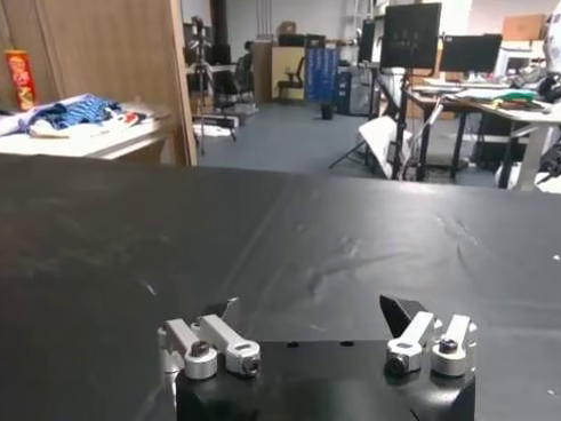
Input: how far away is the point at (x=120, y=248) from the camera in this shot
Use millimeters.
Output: About 453 millimeters.
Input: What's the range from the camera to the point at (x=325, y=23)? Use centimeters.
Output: It's about 708.9 centimeters away.
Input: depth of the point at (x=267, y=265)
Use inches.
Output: About 16.3 inches.
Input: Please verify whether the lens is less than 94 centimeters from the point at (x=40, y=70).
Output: no
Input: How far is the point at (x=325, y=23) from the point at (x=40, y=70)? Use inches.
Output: I'd say 255.9 inches.
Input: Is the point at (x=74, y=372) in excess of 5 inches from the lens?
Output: yes
